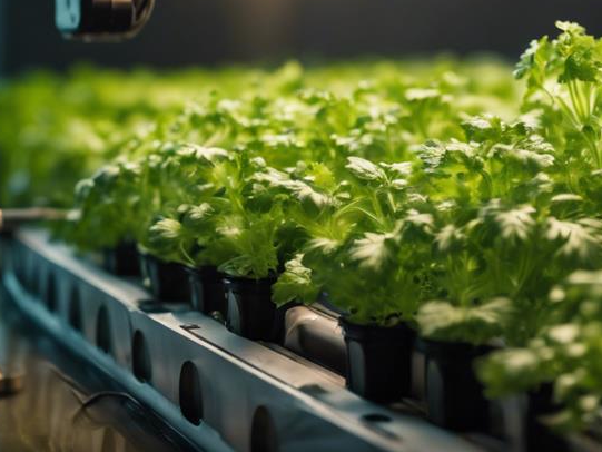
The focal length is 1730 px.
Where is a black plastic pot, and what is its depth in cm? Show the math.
Location: (454, 385)
Endpoints: (441, 341), (467, 431)
Apparent span = √((467 - 441)² + (431 - 341)²) = 94 px
Physical span ≈ 6.3 cm
Depth = focal length × physical span / apparent span = 1730 × 6.3 / 94 = 115.9 cm
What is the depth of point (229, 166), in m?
1.493
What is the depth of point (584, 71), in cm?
133.1
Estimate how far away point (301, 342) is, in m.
1.391
